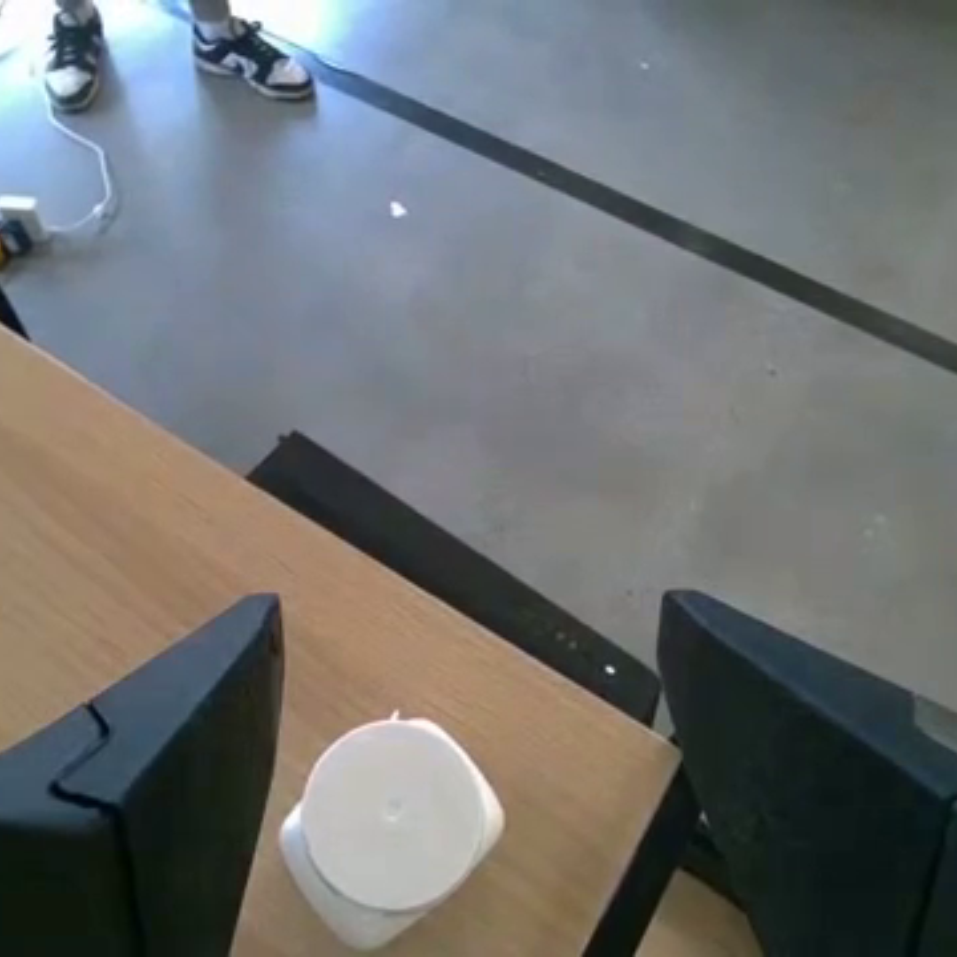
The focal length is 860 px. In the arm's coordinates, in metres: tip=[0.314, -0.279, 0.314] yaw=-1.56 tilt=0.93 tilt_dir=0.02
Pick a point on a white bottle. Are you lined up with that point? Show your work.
White bottle: pixel (392, 822)
Going straight down, the gripper lands at: (456, 792)
Error right in the picture ≈ -0.014 m
Error up in the picture ≈ -0.006 m
Picture right, in the arm's axes = (cos(yaw), sin(yaw)) = (cos(-1.56), sin(-1.56)) = (0.011, -1.000)
Picture up, in the arm's axes = (-sin(yaw), cos(yaw)) = (1.000, 0.011)
Move = error right * picture right + error up * picture up = -0.014 * (0.011, -1.000) + (-0.006) * (1.000, 0.011) = (-0.006, 0.014) m
Target = tip + move = (0.314, -0.279) + (-0.006, 0.014) = (0.308, -0.265) m
Length of the move = sqrt((-0.006)^2 + 0.014^2) = 0.015 m
Lined up (within 0.02 m)? 0.015 < 0.02, so yes
